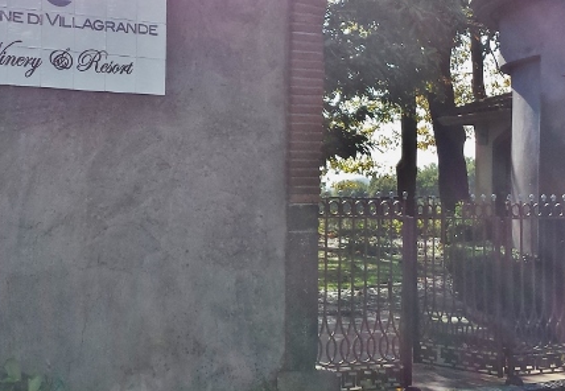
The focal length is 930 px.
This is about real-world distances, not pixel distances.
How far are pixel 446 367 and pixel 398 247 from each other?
1.30 meters

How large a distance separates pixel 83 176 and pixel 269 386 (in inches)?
80.3

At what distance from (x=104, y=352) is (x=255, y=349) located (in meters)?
1.12

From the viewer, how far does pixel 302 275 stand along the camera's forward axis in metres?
6.79

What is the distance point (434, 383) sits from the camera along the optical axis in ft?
28.4

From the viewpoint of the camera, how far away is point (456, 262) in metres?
8.80

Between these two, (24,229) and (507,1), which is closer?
(24,229)

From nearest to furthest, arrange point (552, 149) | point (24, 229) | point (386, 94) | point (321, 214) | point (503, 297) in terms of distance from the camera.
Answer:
point (24, 229) < point (321, 214) < point (503, 297) < point (552, 149) < point (386, 94)

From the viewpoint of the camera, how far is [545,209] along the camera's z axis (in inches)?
360

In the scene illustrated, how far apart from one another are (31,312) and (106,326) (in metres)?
0.51

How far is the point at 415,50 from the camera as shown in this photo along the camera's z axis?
1793cm

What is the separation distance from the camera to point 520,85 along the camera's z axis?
15.8m

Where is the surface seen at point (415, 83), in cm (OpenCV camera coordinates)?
(265, -223, 1844)

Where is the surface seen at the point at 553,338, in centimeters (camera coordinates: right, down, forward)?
(262, 138, 896)

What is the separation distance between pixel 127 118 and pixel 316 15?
1662mm

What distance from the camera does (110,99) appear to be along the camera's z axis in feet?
20.2

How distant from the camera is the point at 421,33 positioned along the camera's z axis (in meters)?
18.5

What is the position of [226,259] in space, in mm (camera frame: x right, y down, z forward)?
(-397, 453, 6560)

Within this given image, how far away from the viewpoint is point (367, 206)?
7.52 m

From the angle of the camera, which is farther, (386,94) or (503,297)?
(386,94)

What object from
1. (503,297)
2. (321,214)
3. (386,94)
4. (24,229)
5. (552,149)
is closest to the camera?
(24,229)

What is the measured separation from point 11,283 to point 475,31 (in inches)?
817

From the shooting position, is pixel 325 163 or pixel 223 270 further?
pixel 325 163
